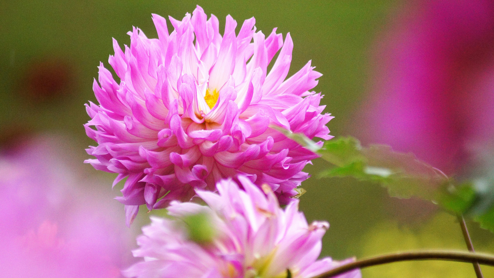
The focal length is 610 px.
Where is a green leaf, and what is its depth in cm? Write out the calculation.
Pixel: (382, 167)
Opposite edges: (319, 150), (439, 184)
Size in pixels = √((439 - 319)² + (184 - 150)²) = 125 px
Real size ≈ 6.0 cm
Depth = focal length × real size / size in pixels = 610 × 6.0 / 125 = 29.3 cm
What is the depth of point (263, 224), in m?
0.286
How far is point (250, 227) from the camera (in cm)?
28.9
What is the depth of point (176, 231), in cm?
29.0
